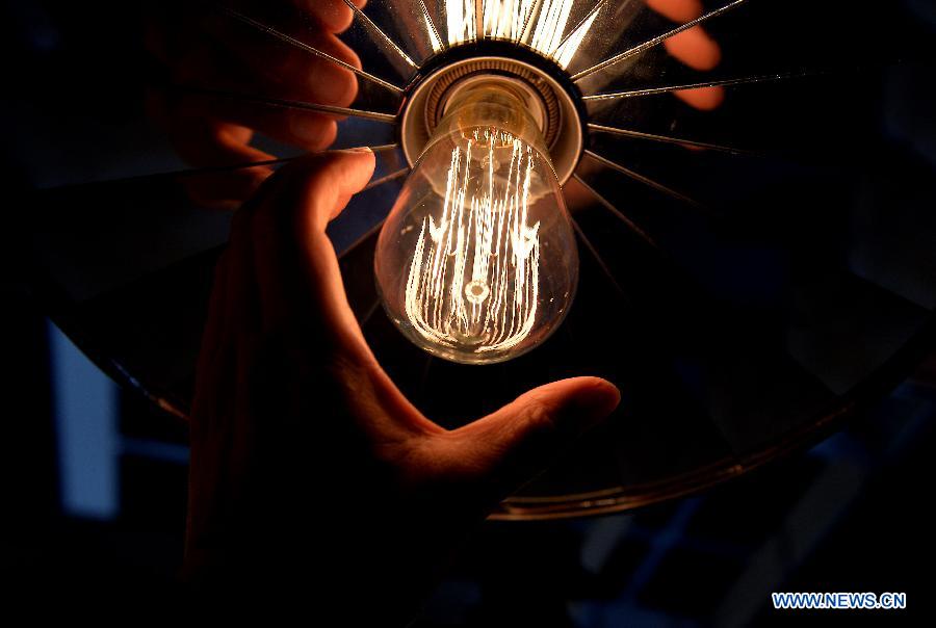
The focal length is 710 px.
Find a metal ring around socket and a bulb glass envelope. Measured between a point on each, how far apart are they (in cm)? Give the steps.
Metal ring around socket: at (513, 71), depth ≈ 24.4 cm
Bulb glass envelope: at (478, 236), depth ≈ 23.7 cm
Offset in the image plane ≈ 5.9 cm
Depth offset = 24.4 − 23.7 = 0.7 cm
Distance = √(offset in the image plane² + depth offset²) = √(5.9² + 0.7²) = 5.9 cm
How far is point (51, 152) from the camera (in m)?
0.226
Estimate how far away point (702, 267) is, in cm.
25.8
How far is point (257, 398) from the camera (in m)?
0.209
